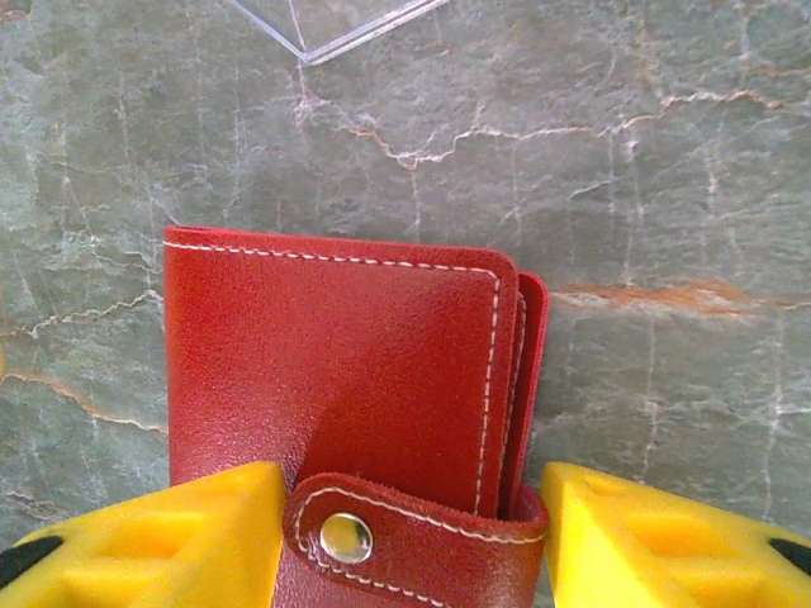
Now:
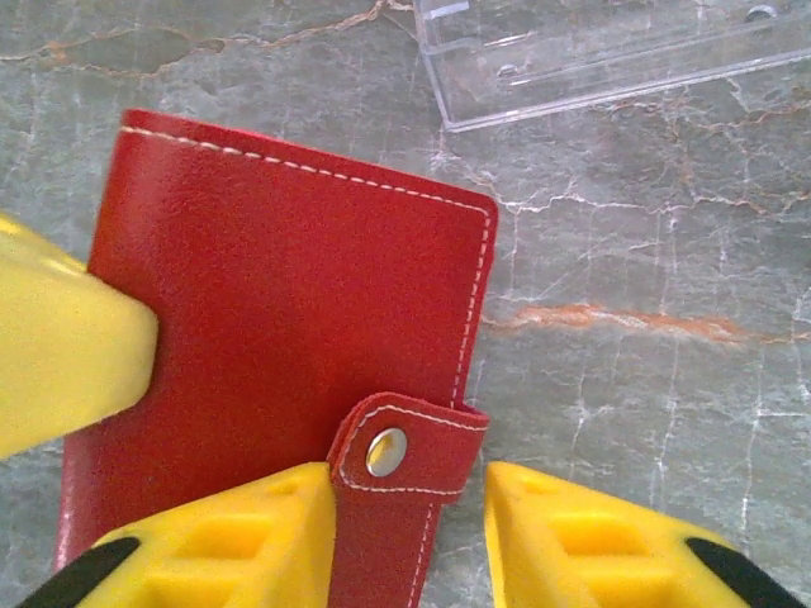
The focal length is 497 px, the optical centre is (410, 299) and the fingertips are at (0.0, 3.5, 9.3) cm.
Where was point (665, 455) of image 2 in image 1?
[649, 472]
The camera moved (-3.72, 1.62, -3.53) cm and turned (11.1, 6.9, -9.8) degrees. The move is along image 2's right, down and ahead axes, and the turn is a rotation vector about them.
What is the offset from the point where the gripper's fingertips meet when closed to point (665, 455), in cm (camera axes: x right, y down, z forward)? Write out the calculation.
Match in image 1: (649, 472)
Lens distortion: small
Without the rotation = (649, 472) rotated by (-11.1, -6.9, 9.8) degrees = (556, 614)
Shift in y = 614 − 455 = 159 px
Pixels from centre = 614 − 299 = 315 px
Depth = (focal length × move down − pixels from centre × move ahead) ÷ shift = (497 × 1.62 − 315 × (-3.53)) ÷ 159 = (805.14 − (-1111.95)) ÷ 159 = 1917.09 ÷ 159 = 12.1 cm
Right of the camera = (x − centre x) × depth ÷ focal length = (665 − 410) × 12.1 ÷ 497 = 6.2 cm
Down from the camera = (y − centre y) × depth ÷ focal length = (455 − 299) × 12.1 ÷ 497 = 3.8 cm
Offset = (right, down, depth) − fingertips = (6.2, 3.8, 12.1) − (0.0, 3.5, 9.3) = (6.2, 0.3, 2.8) cm
Would the fingertips close on that exact spot? no
